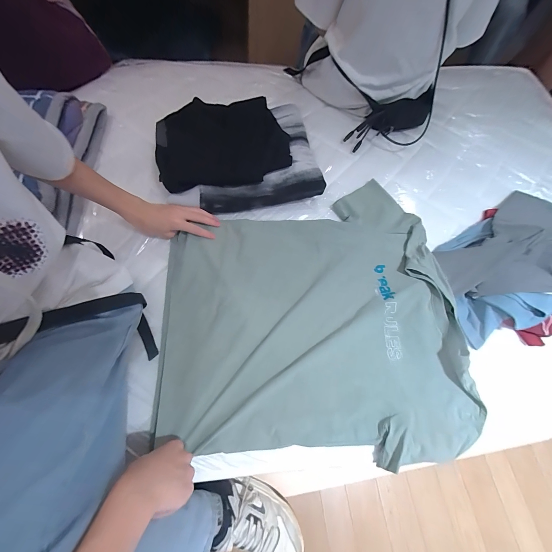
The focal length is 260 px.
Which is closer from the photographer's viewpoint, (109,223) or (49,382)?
(49,382)

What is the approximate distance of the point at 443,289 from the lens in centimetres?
50.0

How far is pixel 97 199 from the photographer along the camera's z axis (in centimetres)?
45.4

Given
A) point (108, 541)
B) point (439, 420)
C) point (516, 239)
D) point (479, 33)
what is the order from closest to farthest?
point (108, 541), point (439, 420), point (516, 239), point (479, 33)

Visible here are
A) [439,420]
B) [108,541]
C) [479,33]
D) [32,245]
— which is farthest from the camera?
[479,33]

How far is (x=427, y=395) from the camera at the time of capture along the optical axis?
1.502 feet

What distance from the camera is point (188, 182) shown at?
1.801 feet

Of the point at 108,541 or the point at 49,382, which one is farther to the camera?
the point at 49,382

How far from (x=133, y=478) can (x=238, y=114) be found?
705mm

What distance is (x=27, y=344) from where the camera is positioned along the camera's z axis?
1.072 ft

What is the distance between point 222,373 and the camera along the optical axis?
44.9cm

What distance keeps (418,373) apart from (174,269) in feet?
1.676

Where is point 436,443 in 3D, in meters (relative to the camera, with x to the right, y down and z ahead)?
(0.272, 0.283, 0.435)

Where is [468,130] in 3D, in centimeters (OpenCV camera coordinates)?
(54.3, -41.2, 72.5)

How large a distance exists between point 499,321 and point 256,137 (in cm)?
64.5

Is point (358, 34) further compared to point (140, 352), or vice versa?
point (358, 34)

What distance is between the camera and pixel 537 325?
482 millimetres

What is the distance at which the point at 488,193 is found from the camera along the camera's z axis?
64.2 centimetres

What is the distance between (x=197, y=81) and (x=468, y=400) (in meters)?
0.996

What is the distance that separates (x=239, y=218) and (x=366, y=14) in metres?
0.537

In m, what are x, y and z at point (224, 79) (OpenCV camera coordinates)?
(-0.151, -0.573, 0.750)

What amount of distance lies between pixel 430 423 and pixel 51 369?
0.576 metres

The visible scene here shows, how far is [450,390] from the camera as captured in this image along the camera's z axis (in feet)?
1.518
